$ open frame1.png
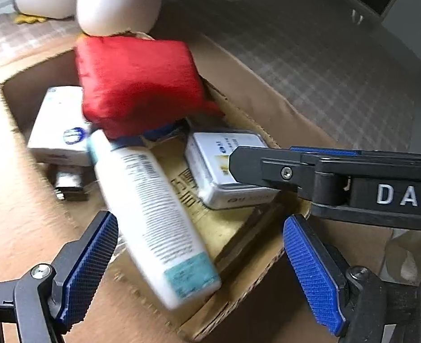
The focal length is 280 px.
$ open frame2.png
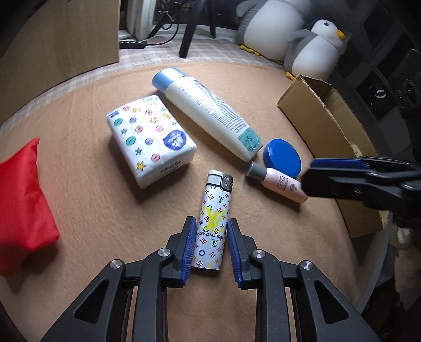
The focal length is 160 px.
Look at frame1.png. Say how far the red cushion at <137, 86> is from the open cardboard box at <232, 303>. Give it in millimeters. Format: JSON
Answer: {"answer_mm": 158}
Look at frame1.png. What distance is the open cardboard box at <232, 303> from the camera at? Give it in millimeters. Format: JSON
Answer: {"answer_mm": 162}
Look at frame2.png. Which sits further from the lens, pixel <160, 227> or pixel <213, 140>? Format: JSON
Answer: {"answer": "pixel <213, 140>"}
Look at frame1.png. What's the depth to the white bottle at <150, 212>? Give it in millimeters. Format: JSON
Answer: {"answer_mm": 167}
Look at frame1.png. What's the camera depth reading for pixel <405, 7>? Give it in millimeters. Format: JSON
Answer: {"answer_mm": 883}
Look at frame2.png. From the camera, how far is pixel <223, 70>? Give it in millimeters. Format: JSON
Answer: {"answer_mm": 227}
